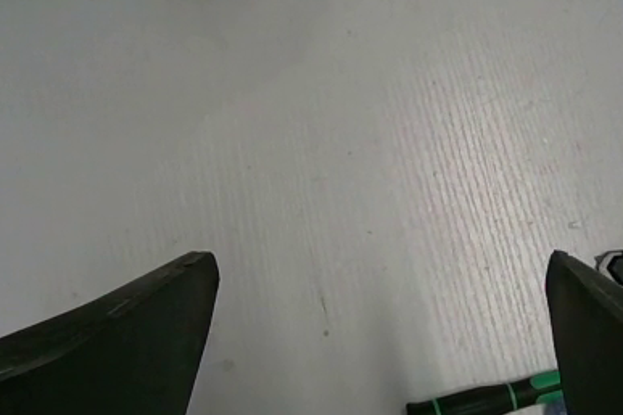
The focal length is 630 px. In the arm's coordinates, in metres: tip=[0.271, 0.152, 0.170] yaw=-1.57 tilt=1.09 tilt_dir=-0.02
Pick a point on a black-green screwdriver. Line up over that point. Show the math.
Black-green screwdriver: pixel (464, 409)
Spot straight below the gripper: (375, 302)
Gap right in the picture: about 0.041 m
Gap up in the picture: about -0.048 m
Picture right, in the arm's axes = (cos(yaw), sin(yaw)) = (cos(-1.57), sin(-1.57)) = (0.001, -1.000)
Picture up, in the arm's axes = (-sin(yaw), cos(yaw)) = (1.000, 0.001)
Move = gap right * picture right + gap up * picture up = 0.041 * (0.001, -1.000) + (-0.048) * (1.000, 0.001) = (-0.048, -0.041) m
Goal = tip + move = (0.271, 0.152) + (-0.048, -0.041) = (0.223, 0.111) m
Distance to move = sqrt((-0.048)^2 + (-0.041)^2) = 0.063 m
Lined up to begin with (within 0.02 m)? 0.063 >= 0.02, so no
